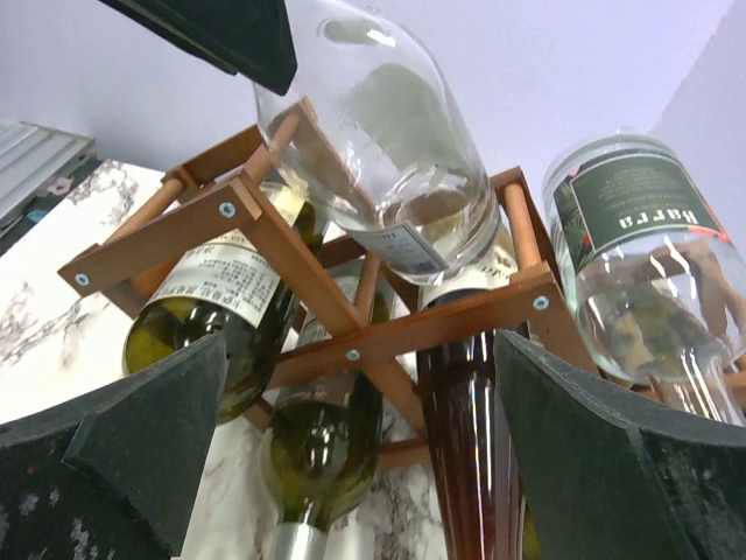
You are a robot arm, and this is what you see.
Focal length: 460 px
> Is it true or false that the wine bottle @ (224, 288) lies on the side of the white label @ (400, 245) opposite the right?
true
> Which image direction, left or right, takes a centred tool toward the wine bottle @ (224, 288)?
left
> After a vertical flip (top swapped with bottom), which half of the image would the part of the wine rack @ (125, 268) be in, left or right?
left
